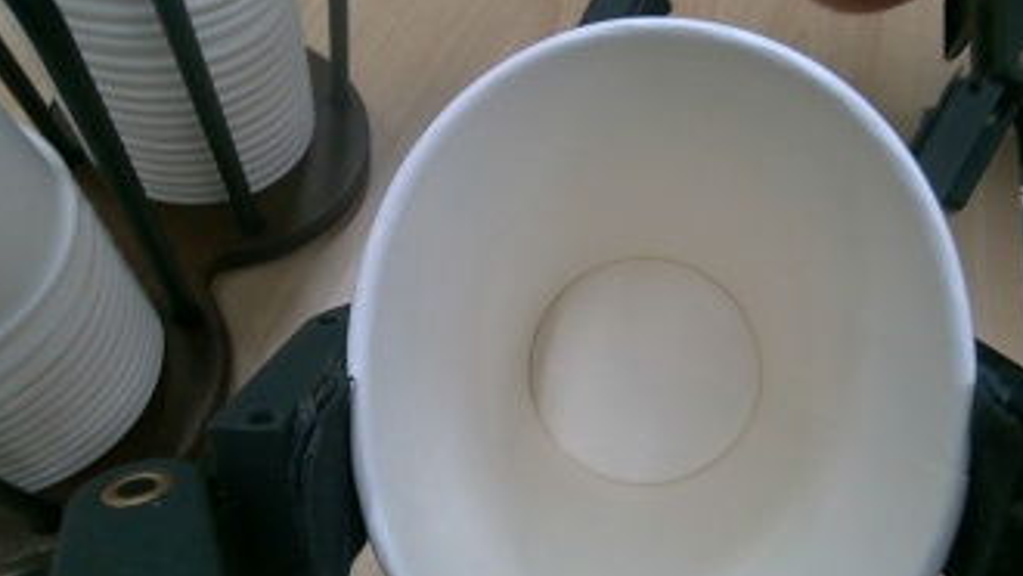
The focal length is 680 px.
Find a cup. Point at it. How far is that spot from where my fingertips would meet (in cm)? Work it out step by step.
Where the fingertips would meet: at (609, 379), depth ≈ 11.4 cm
Cup: at (646, 366), depth ≈ 14.2 cm
Forward = object depth - fingertip depth = 14.2 - 11.4 = 2.8 cm
Right of the fingertips ≈ 1.0 cm
Down from the fingertips ≈ -0.1 cm
Straight-line distance = √(forward² + right² + down²) = √(2.8² + 1.0² + (-0.1)²) = 3.0 cm
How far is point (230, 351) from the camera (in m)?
0.21
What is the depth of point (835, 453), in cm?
9.3
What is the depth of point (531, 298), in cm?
12.5
